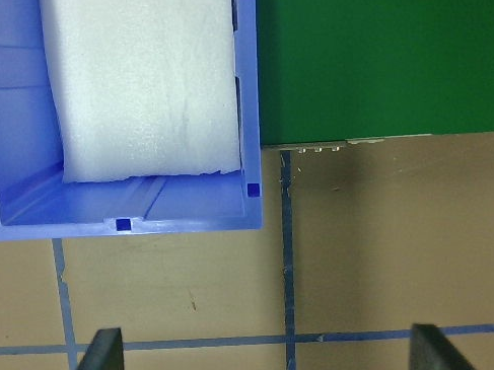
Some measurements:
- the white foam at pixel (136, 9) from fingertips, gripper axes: Left: 92 mm, up: 167 mm, forward: 269 mm
